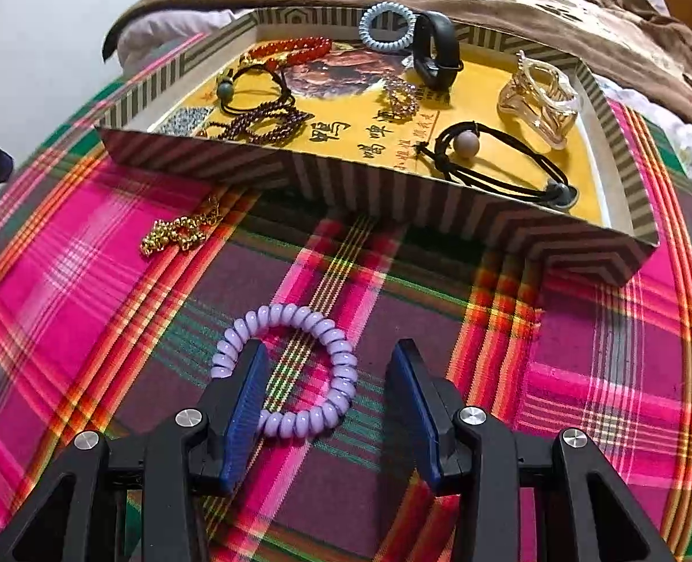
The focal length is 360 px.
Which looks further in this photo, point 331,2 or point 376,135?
point 331,2

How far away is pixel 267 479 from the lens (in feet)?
0.347

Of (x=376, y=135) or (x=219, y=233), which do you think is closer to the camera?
(x=219, y=233)

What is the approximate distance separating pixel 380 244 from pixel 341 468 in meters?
0.095

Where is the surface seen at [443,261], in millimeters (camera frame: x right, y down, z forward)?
(43, -8, 151)

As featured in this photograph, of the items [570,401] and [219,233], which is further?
[219,233]

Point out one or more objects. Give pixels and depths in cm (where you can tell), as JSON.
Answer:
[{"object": "dark bead strand", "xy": [260, 122]}, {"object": "gold chain", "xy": [183, 229]}, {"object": "lilac coil bracelet", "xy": [286, 369]}, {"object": "striped box tray", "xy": [387, 206], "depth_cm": 15.2}, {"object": "pale bead", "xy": [466, 145], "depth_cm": 17.2}]

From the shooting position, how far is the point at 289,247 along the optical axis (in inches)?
6.19

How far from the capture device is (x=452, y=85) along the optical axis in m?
0.227

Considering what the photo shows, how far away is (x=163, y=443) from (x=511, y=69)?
0.348m

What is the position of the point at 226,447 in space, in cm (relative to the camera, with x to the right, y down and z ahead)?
(-2.7, 3.9, 7.2)

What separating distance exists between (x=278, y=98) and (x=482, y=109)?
141 mm

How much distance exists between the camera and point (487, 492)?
0.055 meters

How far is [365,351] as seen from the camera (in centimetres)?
13.1

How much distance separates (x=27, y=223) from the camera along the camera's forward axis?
0.576 feet

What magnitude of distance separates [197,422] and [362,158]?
0.154 meters

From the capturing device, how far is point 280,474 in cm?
10.7

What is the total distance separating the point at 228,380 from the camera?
0.095 m
